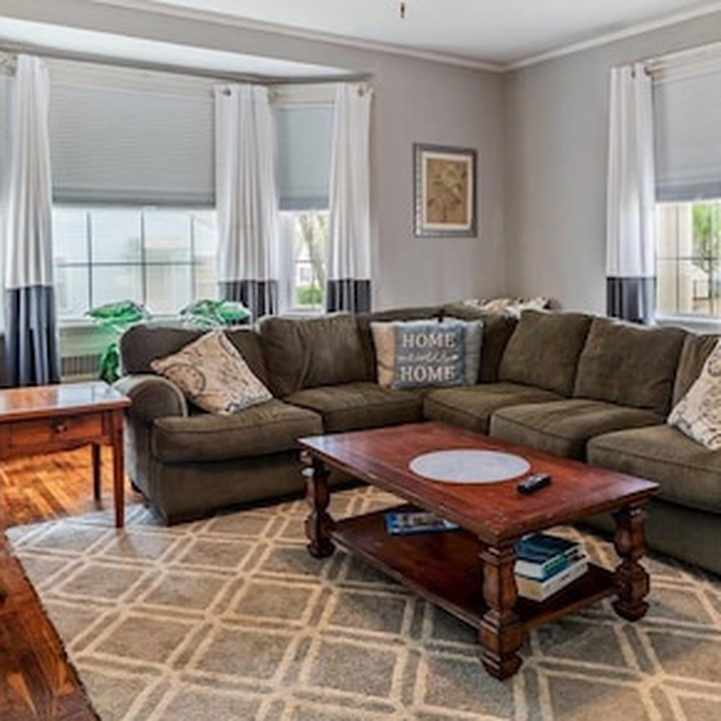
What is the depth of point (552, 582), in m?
2.525
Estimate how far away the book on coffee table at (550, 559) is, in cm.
257.7
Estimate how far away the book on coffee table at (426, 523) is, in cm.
307.5
